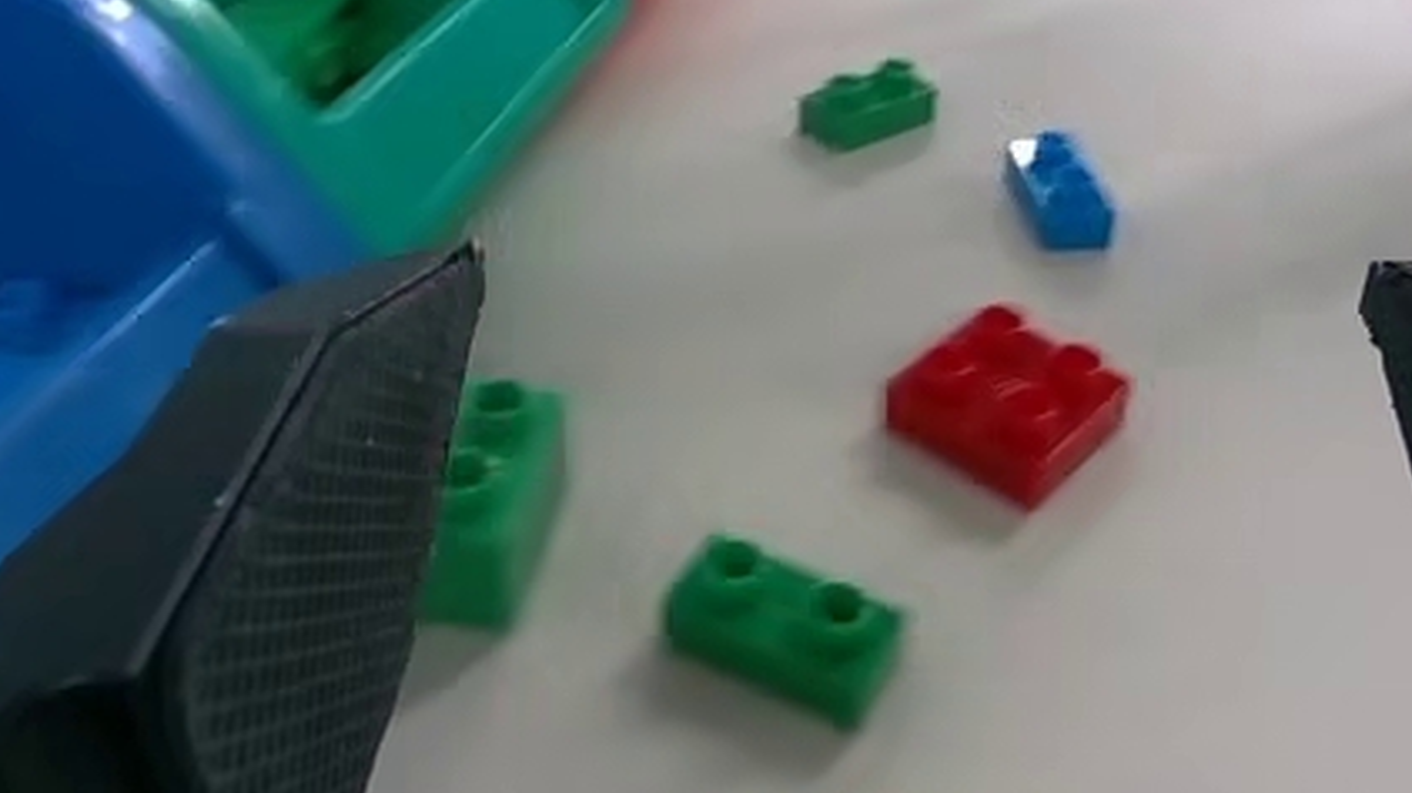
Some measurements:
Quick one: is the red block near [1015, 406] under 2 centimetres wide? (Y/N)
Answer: N
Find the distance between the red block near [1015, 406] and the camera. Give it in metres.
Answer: About 0.228 metres from the camera.
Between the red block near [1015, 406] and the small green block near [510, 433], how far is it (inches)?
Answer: About 3.4 inches apart.
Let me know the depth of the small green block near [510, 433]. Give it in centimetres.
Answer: Maybe 19.7 centimetres.
